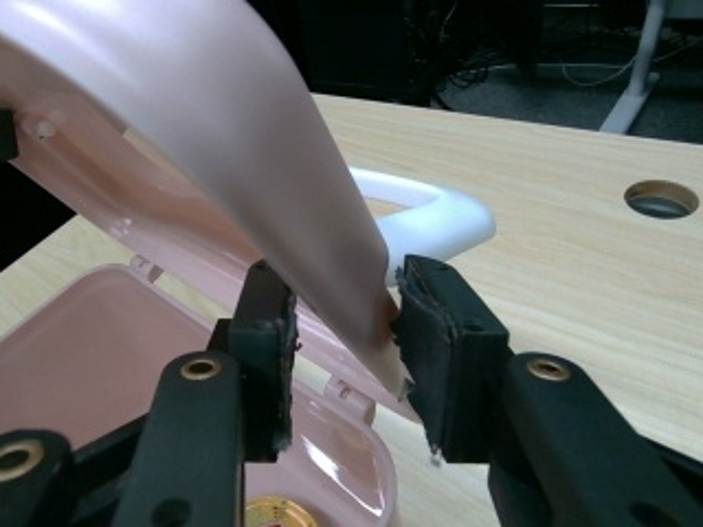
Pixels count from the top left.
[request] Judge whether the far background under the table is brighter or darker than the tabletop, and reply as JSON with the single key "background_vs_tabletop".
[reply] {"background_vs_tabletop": "darker"}
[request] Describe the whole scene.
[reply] A black two-fingered gripper is at the edge of the raised lid of an open pink plastic box, which sits on a light wood-grain table. A round golden item is partly visible inside the box, and a white handle shows behind the lid. Beyond the table are a dark floor, some cables and a pale desk leg.
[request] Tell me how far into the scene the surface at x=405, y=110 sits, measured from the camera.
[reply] It's about 0.581 meters away.
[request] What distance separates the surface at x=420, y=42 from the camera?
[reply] Looks like 1.787 meters.
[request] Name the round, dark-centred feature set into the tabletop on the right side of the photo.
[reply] It is a round hole in the tabletop, like those used for passing cables through a desk.
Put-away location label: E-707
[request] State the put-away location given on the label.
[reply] The put-away location is E-707.
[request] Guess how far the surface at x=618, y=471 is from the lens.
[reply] Roughly 0.055 meters from the viewpoint.
